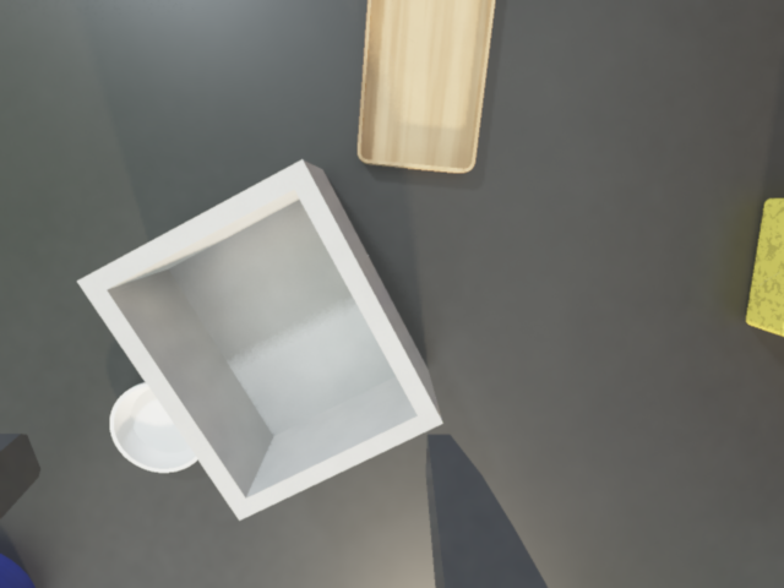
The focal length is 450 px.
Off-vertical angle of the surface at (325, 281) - 90°
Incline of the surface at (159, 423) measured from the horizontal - 0°
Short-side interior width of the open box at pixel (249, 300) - 9.1 centimetres
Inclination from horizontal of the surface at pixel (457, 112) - 0°
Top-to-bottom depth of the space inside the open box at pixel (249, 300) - 5.7 centimetres
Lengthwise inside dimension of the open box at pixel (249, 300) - 11.3 centimetres
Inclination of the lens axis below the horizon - 78°
